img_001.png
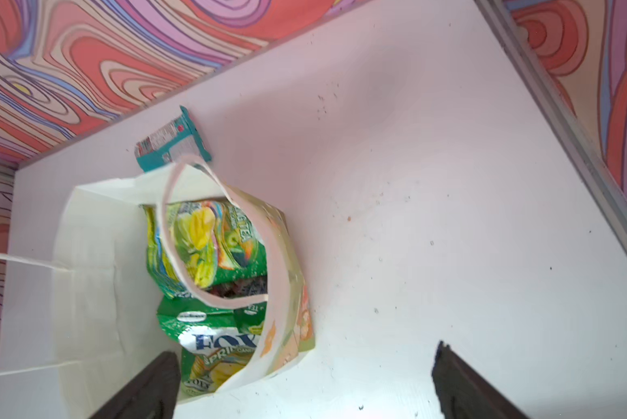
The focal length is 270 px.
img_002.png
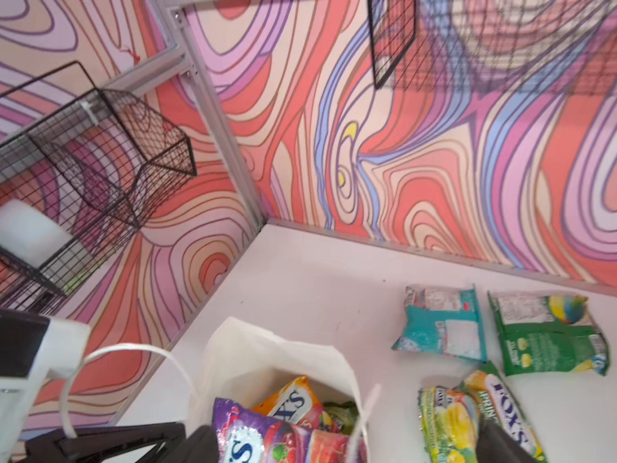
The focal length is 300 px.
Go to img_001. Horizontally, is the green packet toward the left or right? left
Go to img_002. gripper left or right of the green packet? left
